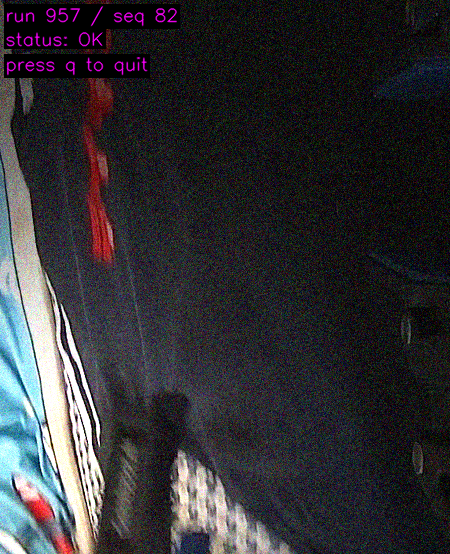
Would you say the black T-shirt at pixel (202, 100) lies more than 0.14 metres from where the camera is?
Yes.
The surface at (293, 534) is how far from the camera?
Approximately 0.306 metres.
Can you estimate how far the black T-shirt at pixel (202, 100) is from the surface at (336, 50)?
I'd say 0.089 metres.
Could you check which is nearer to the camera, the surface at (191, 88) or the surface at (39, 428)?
It looks like the surface at (191, 88) is nearer.
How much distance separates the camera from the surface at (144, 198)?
Depth: 0.335 metres.
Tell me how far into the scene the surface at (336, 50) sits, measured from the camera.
Close to 0.198 metres.
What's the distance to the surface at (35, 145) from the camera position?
I'd estimate 0.436 metres.
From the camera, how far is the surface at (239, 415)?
Around 0.310 metres.
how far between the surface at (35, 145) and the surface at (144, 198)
I'd say 0.155 metres.
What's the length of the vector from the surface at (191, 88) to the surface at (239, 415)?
About 0.172 metres apart.
